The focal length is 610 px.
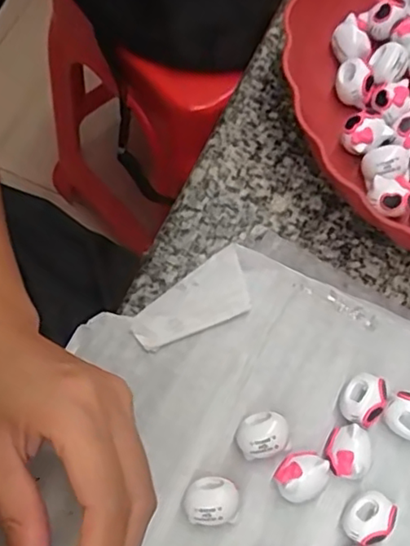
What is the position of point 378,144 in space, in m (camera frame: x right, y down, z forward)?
(0.100, -0.072, 0.354)

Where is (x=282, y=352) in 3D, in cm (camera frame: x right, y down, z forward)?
(4.1, 4.2, 31.4)

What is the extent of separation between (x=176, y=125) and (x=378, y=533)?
587 mm

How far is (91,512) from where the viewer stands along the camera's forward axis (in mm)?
195

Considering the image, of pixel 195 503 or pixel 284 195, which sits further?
pixel 284 195

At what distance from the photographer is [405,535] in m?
0.281

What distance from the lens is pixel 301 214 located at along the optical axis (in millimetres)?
350

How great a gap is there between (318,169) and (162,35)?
418mm

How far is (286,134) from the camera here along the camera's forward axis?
0.371 m

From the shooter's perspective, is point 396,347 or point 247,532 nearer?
point 247,532

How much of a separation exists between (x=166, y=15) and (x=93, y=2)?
0.094 meters

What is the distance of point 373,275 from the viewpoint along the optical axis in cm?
33.7

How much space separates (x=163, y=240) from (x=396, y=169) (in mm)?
134

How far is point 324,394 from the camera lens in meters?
0.305

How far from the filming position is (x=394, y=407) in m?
0.289

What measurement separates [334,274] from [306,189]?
0.180 ft

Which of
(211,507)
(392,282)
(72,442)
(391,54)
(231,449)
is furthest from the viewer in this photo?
(391,54)

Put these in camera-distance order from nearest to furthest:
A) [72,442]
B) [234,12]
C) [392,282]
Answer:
[72,442] < [392,282] < [234,12]

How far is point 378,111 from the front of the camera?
1.174 ft

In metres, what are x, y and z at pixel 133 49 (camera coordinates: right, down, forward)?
(-0.079, -0.245, 0.713)

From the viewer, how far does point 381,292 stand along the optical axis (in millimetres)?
333

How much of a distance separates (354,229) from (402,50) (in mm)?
114

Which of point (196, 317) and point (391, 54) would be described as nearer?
point (196, 317)
